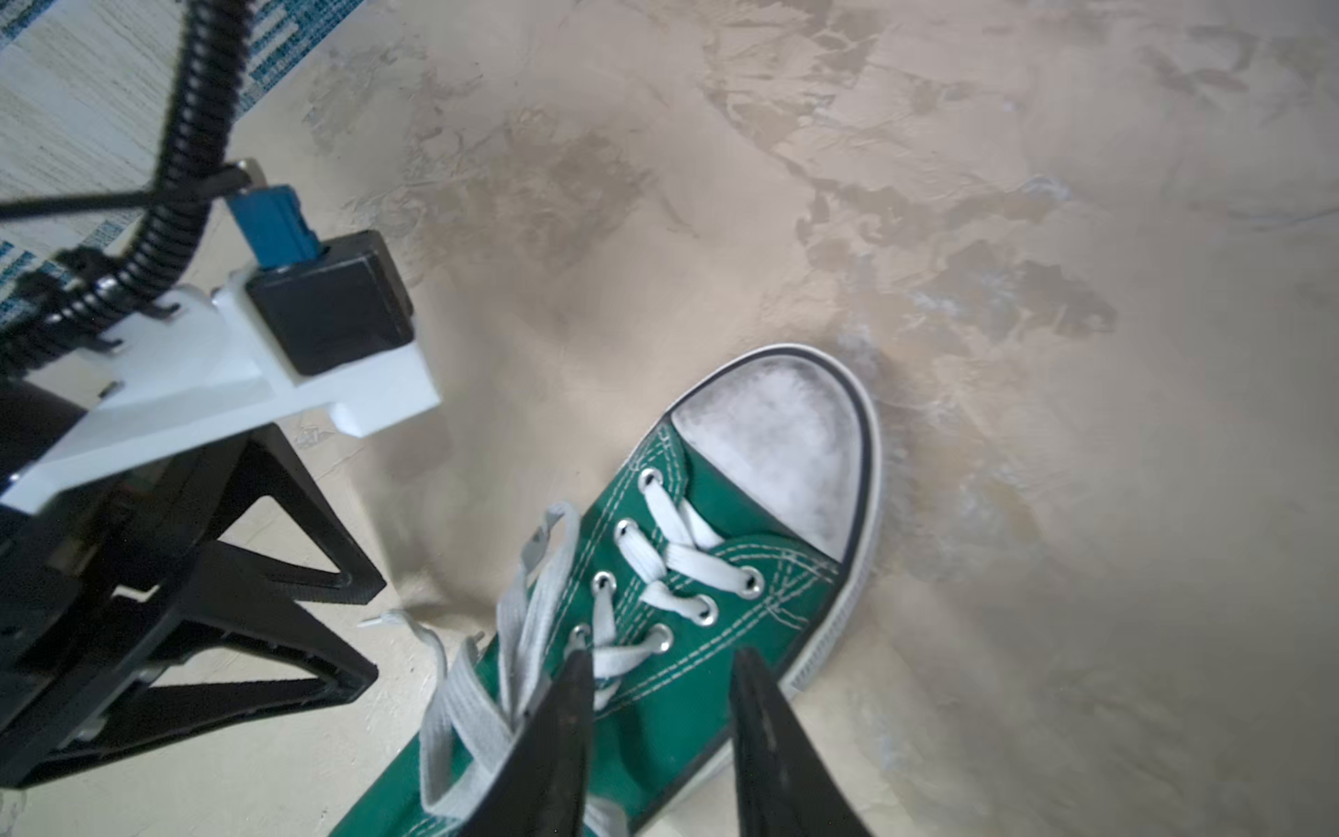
Q1. In pixel coordinates with the origin at the top-left and y increasing downward, which has the smaller y value: the shoe or the scuffed white toe cap at (x=778, y=420)?
A1. The scuffed white toe cap.

Q2. If the robot collected items in top-down order as shown in the photo, which of the shoe or the scuffed white toe cap at (x=778, y=420) would be collected earlier?
A2. The scuffed white toe cap.

